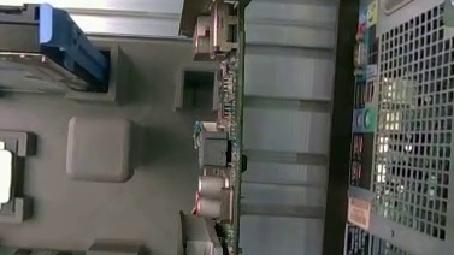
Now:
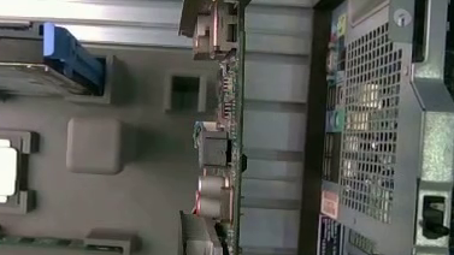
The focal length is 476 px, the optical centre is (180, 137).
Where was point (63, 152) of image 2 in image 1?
[62, 154]
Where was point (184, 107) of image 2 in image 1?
[197, 105]
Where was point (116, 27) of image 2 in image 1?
[121, 17]
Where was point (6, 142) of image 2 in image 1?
[0, 144]
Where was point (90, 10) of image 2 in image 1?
out of view
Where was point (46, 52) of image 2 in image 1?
[42, 39]
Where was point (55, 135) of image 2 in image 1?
[55, 136]
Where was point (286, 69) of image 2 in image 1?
[307, 63]
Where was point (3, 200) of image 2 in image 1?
out of view
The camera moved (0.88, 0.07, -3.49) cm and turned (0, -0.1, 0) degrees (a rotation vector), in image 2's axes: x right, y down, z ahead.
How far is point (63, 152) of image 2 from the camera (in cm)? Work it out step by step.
Same point in image 1: (62, 154)
Lens distortion: small
Without the rotation = (62, 154) rotated by (0, 0.1, 0) degrees = (63, 154)
Disparity in y = 154 - 152 = 2 px, too small to triangulate
Depth by eye ≈ 38.4 cm
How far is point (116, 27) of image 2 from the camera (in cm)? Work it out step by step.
Same point in image 1: (121, 17)
Lens distortion: small
Without the rotation = (121, 17) rotated by (0, 0.1, 0) degrees = (122, 17)
Disparity in y = 17 - 27 = -10 px
Pixels from centre = 17 - 137 = -120 px
Depth = (focal length × move down - pixels from centre × move ahead) / disparity = (476 × 0.07 - (-120) × (-3.49)) / (-10) = (33.32 - 418.8) / (-10) = -385.48 / (-10) = 38.5 cm
